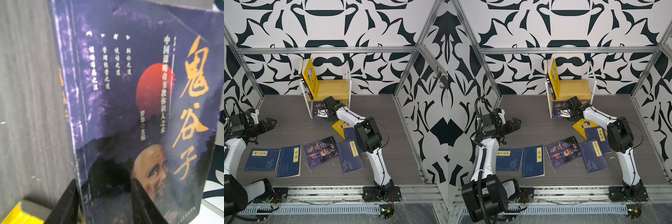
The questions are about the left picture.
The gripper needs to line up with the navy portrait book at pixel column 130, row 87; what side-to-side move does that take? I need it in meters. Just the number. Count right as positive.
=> +0.016
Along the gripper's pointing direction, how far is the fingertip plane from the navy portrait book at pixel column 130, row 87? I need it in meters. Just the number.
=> 0.018
